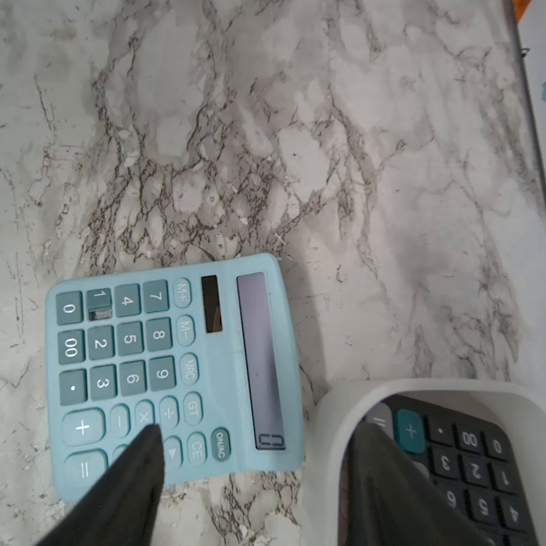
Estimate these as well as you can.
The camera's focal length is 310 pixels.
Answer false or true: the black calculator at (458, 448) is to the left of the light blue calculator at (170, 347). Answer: False
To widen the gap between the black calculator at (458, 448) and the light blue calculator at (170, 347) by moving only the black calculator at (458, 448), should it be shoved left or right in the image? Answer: Right
